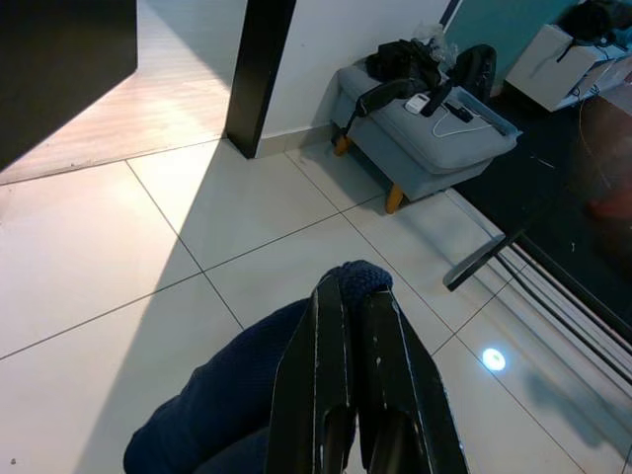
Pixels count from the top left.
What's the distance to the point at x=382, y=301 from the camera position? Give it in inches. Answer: Around 3.5 inches.
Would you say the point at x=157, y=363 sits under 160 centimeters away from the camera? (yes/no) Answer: Yes.
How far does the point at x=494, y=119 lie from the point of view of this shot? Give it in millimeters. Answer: Around 1405 millimeters.
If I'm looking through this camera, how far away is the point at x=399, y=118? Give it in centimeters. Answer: Around 121.5 centimeters.
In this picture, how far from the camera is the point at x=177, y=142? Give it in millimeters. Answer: Around 1256 millimeters.
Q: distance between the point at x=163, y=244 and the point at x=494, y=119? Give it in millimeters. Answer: Around 1166 millimeters.
